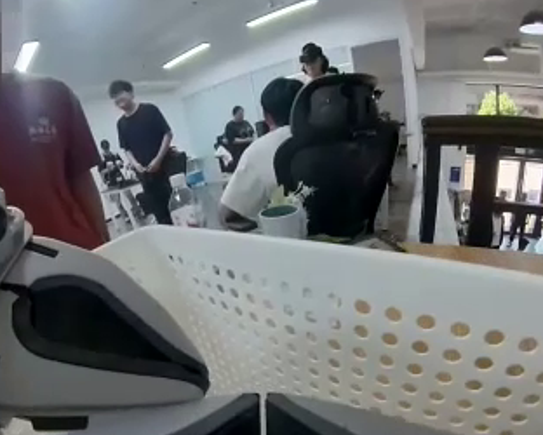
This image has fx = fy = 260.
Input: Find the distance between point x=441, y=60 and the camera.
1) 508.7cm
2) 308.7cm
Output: 1) 508.7cm
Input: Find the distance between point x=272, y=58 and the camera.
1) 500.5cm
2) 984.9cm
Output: 1) 500.5cm
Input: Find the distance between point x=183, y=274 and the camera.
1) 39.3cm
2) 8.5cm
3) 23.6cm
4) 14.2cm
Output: 3) 23.6cm
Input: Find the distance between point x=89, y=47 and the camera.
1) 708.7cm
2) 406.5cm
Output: 2) 406.5cm
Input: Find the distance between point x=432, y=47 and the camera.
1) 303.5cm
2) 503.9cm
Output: 2) 503.9cm
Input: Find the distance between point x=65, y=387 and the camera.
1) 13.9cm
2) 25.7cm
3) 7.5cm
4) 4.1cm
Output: 3) 7.5cm
